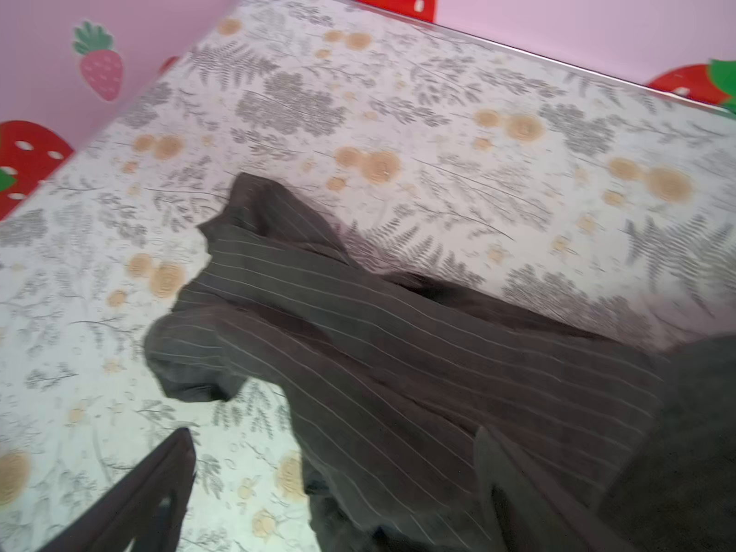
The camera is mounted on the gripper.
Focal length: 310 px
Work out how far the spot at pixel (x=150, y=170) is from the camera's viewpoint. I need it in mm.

around 367mm

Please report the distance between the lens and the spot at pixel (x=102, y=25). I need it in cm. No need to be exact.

around 39cm

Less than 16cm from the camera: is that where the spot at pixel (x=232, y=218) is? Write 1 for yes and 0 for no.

0

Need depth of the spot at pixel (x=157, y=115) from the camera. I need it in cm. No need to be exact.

around 40cm

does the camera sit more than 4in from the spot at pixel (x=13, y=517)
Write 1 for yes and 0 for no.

1

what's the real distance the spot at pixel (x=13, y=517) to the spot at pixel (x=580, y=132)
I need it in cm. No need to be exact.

around 65cm

